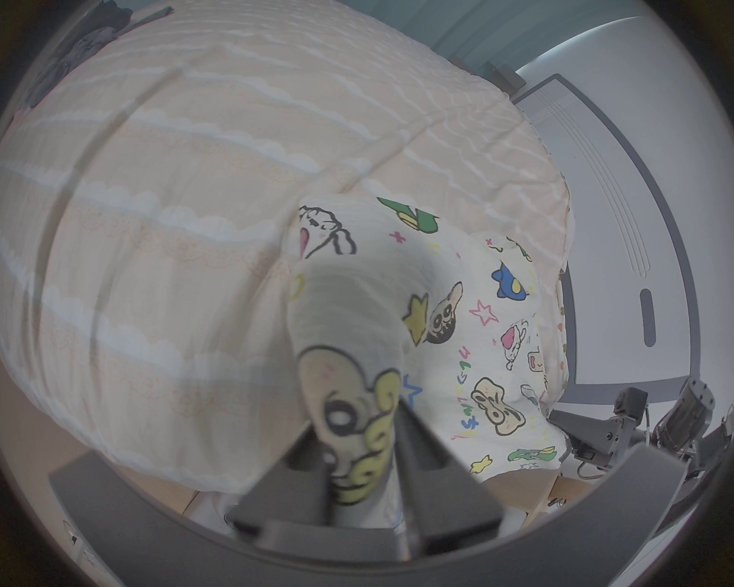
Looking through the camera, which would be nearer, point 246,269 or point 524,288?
point 246,269

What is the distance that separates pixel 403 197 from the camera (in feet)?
0.561

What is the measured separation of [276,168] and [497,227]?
0.284 meters

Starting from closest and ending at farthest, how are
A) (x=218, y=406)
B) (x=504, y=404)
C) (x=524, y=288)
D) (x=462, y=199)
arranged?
(x=218, y=406)
(x=504, y=404)
(x=524, y=288)
(x=462, y=199)

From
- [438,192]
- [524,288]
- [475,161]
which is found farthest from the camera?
[475,161]

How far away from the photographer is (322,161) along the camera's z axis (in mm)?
139

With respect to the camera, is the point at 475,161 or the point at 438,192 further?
the point at 475,161

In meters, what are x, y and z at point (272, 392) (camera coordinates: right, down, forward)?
(-0.053, 0.057, 0.099)

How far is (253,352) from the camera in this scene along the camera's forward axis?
0.098 meters

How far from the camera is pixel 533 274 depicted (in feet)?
0.587

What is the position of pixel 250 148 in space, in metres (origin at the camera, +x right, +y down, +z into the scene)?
(-0.086, -0.107, 0.113)

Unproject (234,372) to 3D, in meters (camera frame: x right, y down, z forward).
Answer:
(-0.072, 0.043, 0.091)

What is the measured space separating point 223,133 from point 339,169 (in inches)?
3.88

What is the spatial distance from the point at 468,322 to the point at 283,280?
0.124 metres

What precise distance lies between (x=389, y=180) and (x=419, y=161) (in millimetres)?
65

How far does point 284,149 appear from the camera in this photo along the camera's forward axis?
0.415 feet

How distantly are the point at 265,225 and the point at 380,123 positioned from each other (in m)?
0.183

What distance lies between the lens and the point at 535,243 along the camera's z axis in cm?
30.1

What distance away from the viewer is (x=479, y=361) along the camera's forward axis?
127 mm

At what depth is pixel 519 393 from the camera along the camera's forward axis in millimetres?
139

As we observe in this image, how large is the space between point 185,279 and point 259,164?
9.3 centimetres

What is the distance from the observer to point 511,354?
14.8 centimetres

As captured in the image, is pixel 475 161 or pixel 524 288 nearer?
pixel 524 288
